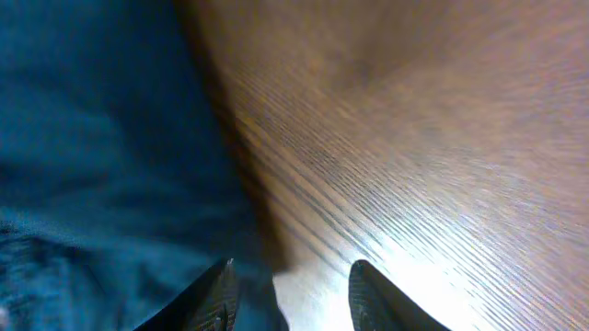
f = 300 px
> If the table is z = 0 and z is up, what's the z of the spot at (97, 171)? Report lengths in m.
0.030 m
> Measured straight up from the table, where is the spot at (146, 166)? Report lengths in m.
0.022 m
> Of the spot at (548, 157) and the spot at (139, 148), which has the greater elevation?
the spot at (139, 148)
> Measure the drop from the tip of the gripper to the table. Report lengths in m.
0.072 m
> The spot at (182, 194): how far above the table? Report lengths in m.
0.019 m
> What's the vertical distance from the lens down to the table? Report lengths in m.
0.150 m
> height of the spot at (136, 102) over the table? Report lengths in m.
0.016 m
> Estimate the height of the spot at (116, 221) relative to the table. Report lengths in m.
0.034 m
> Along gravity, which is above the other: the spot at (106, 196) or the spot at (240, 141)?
the spot at (106, 196)
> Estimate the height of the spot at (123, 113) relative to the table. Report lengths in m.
0.020 m
